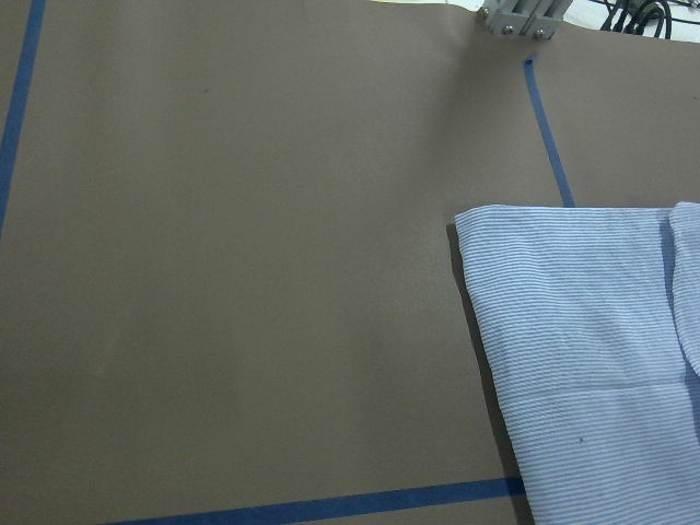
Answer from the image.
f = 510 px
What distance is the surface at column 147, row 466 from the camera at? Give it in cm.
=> 25.7 cm
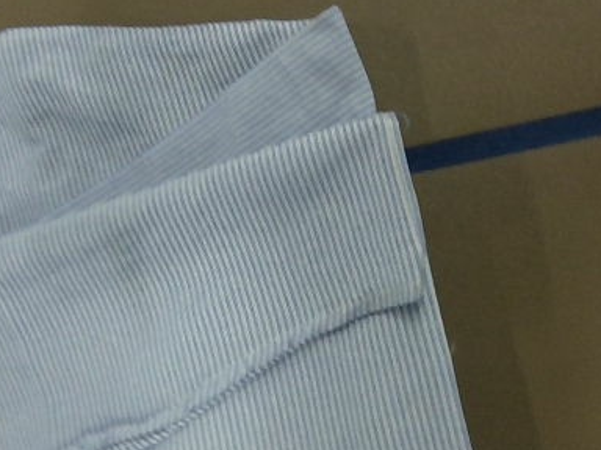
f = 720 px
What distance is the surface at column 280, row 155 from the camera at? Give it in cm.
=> 24.8 cm
